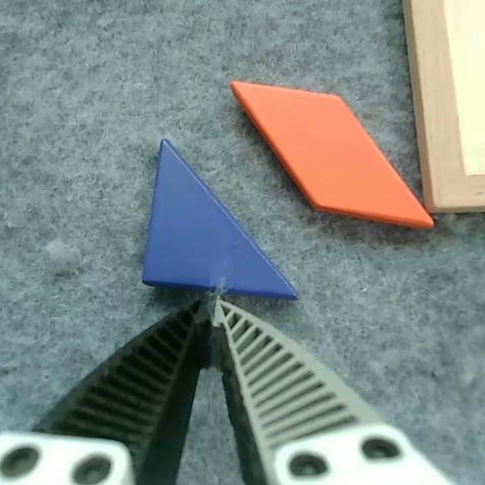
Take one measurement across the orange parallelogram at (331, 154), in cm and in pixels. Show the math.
Physical span ≈ 2.6 cm
Opposite edges: (295, 182), (365, 129)
Span in pixels = sqrt((365 - 295)^2 + (182 - 129)^2) = 88 px
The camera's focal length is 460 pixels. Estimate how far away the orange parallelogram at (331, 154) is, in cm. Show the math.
Distance from the camera = focal length * physical span / span in pixels = 460 * 2.6 / 88 = 13.6 cm
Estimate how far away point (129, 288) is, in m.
0.14
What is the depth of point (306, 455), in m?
0.07
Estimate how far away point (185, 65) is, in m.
0.15
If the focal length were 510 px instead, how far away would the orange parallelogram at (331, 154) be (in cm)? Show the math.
Distance from the camera = focal length * physical span / span in pixels = 510 * 2.6 / 88 = 15.1 cm
